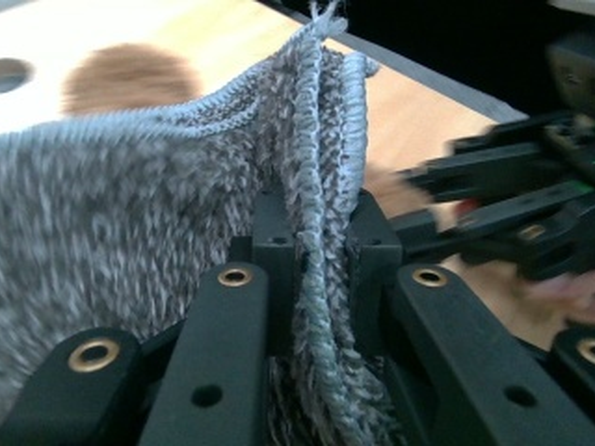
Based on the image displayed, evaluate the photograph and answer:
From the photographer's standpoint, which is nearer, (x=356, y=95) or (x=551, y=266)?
(x=356, y=95)

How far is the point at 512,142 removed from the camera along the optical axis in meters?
0.192

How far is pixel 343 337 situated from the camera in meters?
0.087

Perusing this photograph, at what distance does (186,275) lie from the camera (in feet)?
0.471

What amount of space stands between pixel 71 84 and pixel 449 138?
0.312m

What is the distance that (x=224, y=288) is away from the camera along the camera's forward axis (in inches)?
2.89

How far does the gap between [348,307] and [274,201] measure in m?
0.033

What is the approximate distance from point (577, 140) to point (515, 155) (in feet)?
0.073

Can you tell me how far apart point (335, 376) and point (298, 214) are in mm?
37

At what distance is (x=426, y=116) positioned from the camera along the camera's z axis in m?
0.353

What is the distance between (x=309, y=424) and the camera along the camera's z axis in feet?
0.291

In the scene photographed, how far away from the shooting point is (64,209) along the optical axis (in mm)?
141

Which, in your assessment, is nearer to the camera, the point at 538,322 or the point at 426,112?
the point at 538,322

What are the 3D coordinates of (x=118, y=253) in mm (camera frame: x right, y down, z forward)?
(-66, 11, 147)

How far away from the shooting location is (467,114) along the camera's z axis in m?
0.361

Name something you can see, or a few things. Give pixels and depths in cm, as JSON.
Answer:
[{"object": "grey knitted garment", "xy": [75, 242], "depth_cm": 14.4}]

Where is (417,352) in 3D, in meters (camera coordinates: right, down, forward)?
(0.020, 0.021, 0.067)
